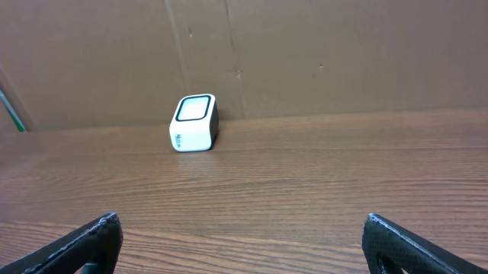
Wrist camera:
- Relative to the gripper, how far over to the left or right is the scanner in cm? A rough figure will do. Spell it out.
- Ten centimetres to the left
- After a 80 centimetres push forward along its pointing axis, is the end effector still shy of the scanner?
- Nope
